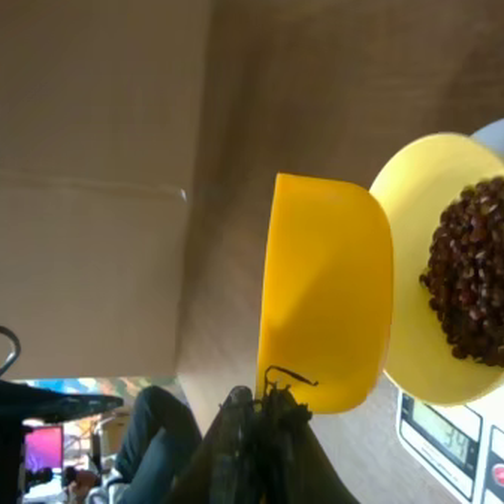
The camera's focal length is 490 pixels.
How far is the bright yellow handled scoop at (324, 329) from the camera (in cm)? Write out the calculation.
True size ≈ 6.0 cm
Edges: (317, 411), (338, 182)
Size in pixels = √((338 - 317)² + (411 - 182)²) = 230 px
Depth = focal length × true size / size in pixels = 490 × 6.0 / 230 = 12.8 cm
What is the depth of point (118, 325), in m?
1.007
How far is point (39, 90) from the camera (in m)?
0.856
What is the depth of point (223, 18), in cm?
84.0
